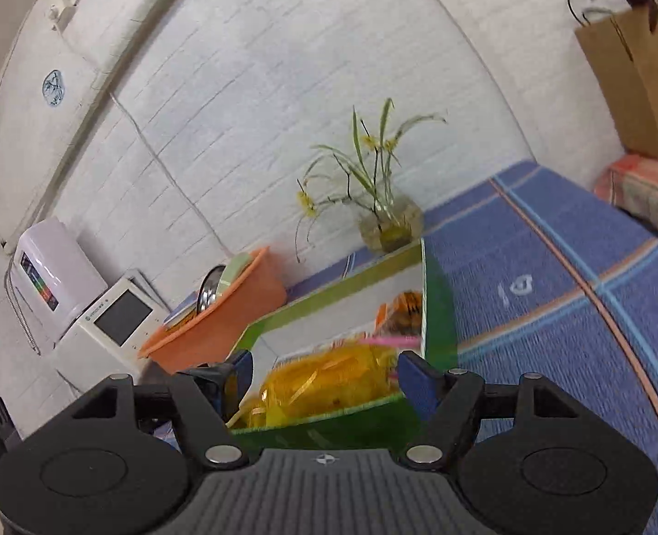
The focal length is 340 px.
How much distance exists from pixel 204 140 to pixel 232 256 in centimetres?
26.3

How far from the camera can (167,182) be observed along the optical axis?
0.696 m

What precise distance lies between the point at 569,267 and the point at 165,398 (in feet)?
1.057

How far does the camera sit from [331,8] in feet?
1.555

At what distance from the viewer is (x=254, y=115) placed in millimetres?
595

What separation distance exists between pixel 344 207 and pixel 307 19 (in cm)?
36.6

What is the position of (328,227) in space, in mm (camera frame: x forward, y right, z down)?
(673, -2, -80)

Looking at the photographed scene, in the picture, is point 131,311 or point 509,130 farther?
point 131,311

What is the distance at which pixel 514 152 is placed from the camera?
0.527 meters

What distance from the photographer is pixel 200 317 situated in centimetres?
49.0

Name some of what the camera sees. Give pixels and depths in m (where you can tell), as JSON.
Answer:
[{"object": "yellow bag", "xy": [325, 381], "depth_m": 0.218}, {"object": "orange packet", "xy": [401, 314], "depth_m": 0.311}, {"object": "box", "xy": [437, 312]}]

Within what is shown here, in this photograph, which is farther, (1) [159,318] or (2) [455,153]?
(1) [159,318]

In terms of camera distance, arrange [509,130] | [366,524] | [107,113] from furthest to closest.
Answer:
[107,113] → [509,130] → [366,524]

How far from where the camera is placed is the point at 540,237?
32.6 centimetres

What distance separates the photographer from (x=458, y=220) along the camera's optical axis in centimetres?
50.4

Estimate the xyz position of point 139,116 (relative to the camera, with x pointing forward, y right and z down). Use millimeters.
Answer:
(630, -424, -340)

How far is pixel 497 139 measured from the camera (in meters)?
0.526

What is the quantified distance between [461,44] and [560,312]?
18.79 inches
